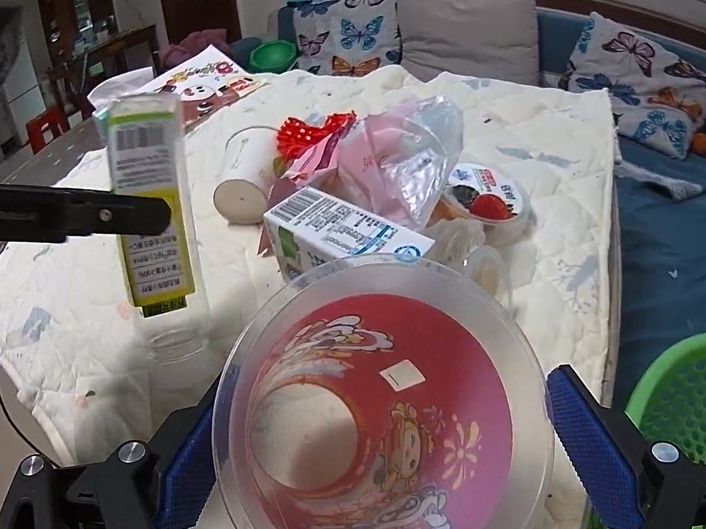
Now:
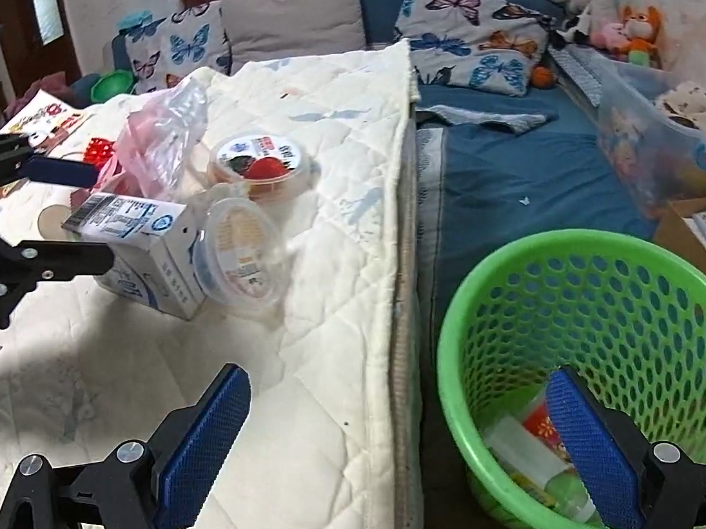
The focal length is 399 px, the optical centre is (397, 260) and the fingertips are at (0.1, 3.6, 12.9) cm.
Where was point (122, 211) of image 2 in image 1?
[350, 222]
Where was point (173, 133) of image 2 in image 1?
[424, 155]
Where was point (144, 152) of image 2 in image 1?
[381, 163]
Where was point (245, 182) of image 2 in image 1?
[476, 220]
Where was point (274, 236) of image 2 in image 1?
[501, 286]
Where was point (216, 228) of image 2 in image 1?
[470, 276]
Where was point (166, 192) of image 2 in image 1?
[407, 218]
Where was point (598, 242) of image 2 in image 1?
out of view
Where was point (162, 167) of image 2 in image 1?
[410, 190]
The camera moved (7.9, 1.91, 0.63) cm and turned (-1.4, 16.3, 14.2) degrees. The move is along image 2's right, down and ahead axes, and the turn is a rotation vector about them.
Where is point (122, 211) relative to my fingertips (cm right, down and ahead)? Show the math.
Match in image 1: (350, 222)
Lens distortion: too large to triangulate
Estimated depth ≈ 20.9 cm
Right of the camera ≈ -17.5 cm
Down from the camera ≈ -3.2 cm
Offset = (right, down, depth) - fingertips = (-17.5, -3.2, 20.9) - (0.1, 3.6, 12.9) = (-17.6, -6.8, 8.0) cm
Between the fingers? no
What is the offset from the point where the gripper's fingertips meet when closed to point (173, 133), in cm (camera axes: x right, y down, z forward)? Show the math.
Match in image 1: (424, 155)
Lens distortion: too large to triangulate
Estimated depth ≈ 21.7 cm
Right of the camera ≈ -14.3 cm
Down from the camera ≈ -8.1 cm
Offset = (right, down, depth) - fingertips = (-14.3, -8.1, 21.7) - (0.1, 3.6, 12.9) = (-14.4, -11.7, 8.8) cm
Between the fingers? no
